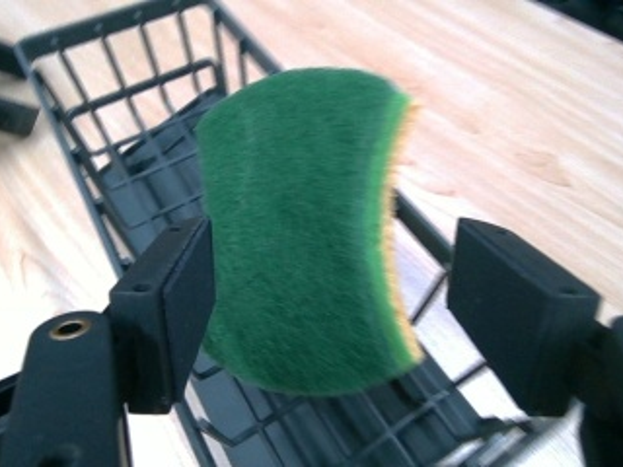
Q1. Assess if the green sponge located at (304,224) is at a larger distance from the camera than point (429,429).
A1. no

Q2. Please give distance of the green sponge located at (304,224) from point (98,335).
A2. 0.071 m

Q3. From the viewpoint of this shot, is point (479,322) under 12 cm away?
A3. yes

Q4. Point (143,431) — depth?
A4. 0.191 m

